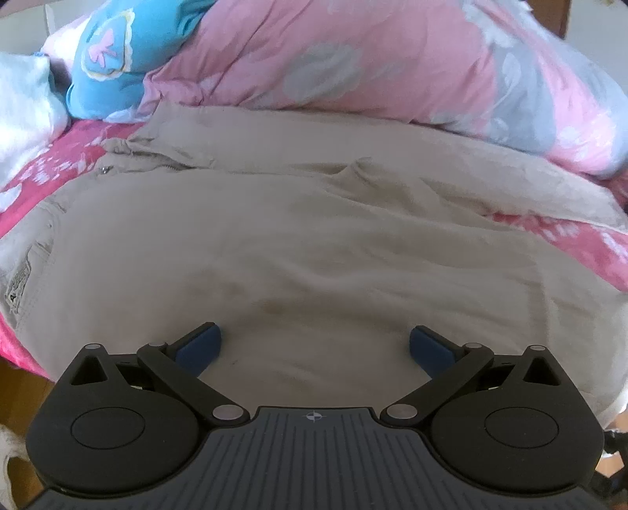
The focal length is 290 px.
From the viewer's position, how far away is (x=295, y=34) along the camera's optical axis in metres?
0.293

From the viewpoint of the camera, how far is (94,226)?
18.9 cm

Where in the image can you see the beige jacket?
(307, 242)

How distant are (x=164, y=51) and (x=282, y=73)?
0.545 ft

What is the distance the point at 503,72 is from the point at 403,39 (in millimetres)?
169

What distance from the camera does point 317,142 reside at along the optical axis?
1.099ft

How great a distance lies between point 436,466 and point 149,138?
15.51 inches

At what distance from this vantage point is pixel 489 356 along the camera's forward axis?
82 mm

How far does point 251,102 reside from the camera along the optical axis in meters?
0.390

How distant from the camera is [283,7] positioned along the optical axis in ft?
0.868

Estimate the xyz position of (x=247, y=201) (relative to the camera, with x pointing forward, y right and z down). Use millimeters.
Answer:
(216, -51, -42)

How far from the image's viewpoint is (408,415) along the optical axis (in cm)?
6.1

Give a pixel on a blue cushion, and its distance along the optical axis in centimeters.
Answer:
[113, 59], 25.6 centimeters

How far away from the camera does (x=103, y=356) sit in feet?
0.245

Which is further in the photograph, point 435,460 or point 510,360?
point 510,360

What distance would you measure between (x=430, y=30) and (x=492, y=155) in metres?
0.211

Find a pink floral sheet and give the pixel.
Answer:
[570, 239]

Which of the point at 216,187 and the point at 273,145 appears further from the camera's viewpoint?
the point at 273,145

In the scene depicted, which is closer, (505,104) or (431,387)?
(431,387)

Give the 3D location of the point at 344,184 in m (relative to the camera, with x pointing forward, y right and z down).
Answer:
(0.230, 0.023, -0.058)
